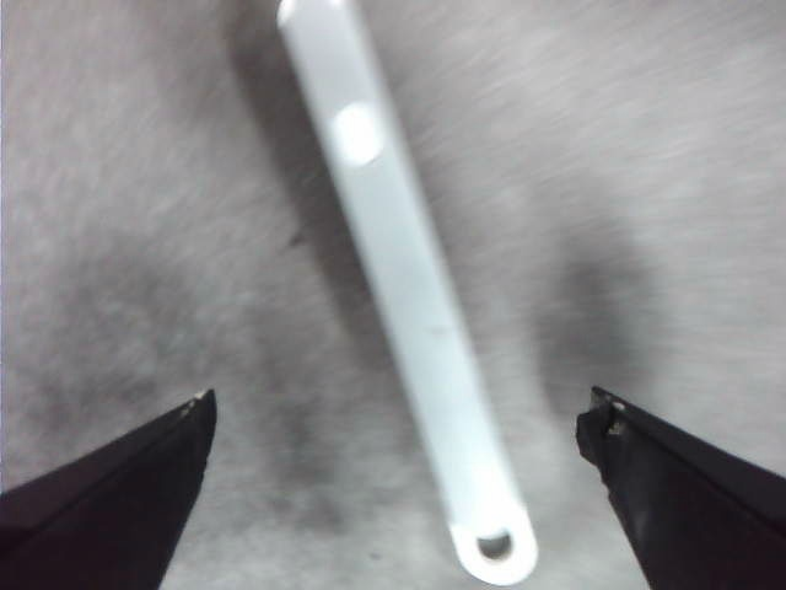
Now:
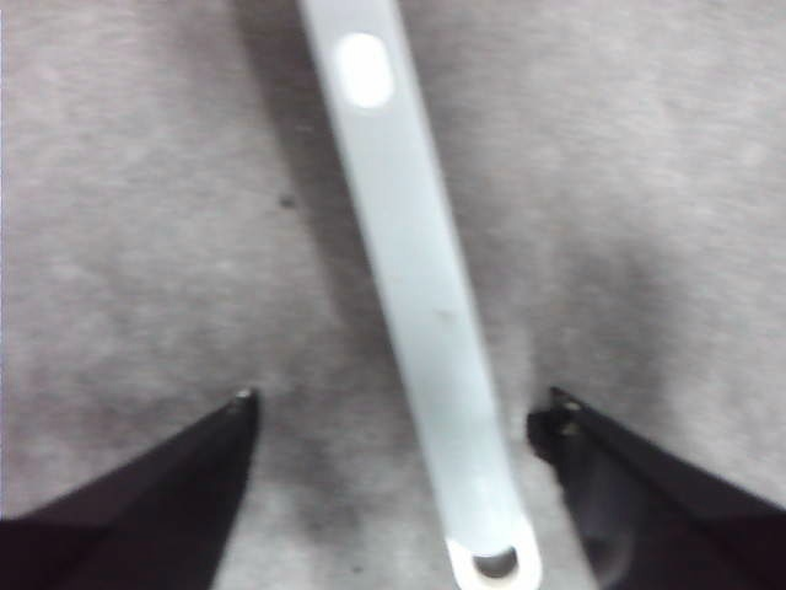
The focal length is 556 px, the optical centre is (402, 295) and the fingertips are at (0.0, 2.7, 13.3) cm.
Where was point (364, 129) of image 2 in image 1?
[361, 183]
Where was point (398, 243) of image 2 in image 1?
[395, 271]
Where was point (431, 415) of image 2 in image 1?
[430, 415]
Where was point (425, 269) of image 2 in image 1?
[420, 292]
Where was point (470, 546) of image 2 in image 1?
[473, 529]
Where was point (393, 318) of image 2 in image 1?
[391, 332]
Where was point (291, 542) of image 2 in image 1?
[317, 534]
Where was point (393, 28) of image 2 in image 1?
[381, 98]
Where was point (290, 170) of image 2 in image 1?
[297, 213]
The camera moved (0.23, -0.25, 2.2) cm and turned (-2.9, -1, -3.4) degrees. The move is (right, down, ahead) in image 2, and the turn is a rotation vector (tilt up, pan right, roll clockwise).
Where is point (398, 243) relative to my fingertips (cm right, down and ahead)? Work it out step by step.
In image 1: (395, 271)
Lens distortion: small
Without the rotation = (395, 271) rotated by (2.9, 1, 3.4) degrees = (407, 243)
Shift in x = 407 − 398 = 9 px, too small to triangulate
Estimated depth ≈ 12.5 cm
Right of the camera = (x − centre x) × depth / focal length = (398 − 402) × 12.5 / 556 = -0.1 cm
Down from the camera = (y − centre y) × depth / focal length = (243 − 295) × 12.5 / 556 = -1.2 cm
From the fingertips = (right, down, depth) − fingertips = (-0.1, -1.2, 12.5) − (0.0, 2.7, 13.3) = (-0.1, -3.9, -0.8) cm
Is that point where the fingertips would close? no
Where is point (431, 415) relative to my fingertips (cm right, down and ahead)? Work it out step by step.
In image 1: (430, 415)
Lens distortion: small
Without the rotation = (430, 415) rotated by (2.9, 1, 3.4) degrees = (433, 388)
Shift in y = 388 − 415 = -27 px
Pixels from centre = 388 − 295 = 93 px
Depth = (focal length × move down − pixels from centre × move ahead) / shift = (556 × (-0.25) − 93 × 2.2) / (-27) = (-139 − 204.6) / (-27) = -343.6 / (-27) = 12.7 cm
Right of the camera = (x − centre x) × depth / focal length = (431 − 402) × 12.7 / 556 = 0.7 cm
Down from the camera = (y − centre y) × depth / focal length = (415 − 295) × 12.7 / 556 = 2.7 cm
From the fingertips = (right, down, depth) − fingertips = (0.7, 2.7, 12.7) − (0.0, 2.7, 13.3) = (0.7, 0.0, -0.6) cm
Is that point where the fingertips would close? yes
